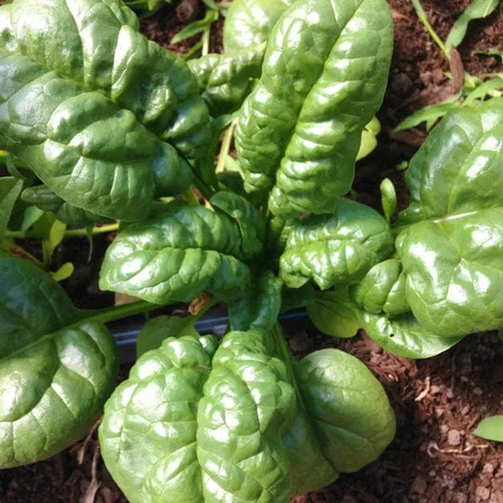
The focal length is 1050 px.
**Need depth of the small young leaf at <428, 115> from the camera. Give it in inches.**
24.5 inches, roughly.

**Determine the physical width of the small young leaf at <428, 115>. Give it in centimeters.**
I'd estimate 1.2 centimeters.

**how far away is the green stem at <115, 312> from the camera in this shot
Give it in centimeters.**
The camera is 56.1 centimeters from the green stem at <115, 312>.

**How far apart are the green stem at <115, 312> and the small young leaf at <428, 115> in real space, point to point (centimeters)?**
Just about 21.9 centimeters.

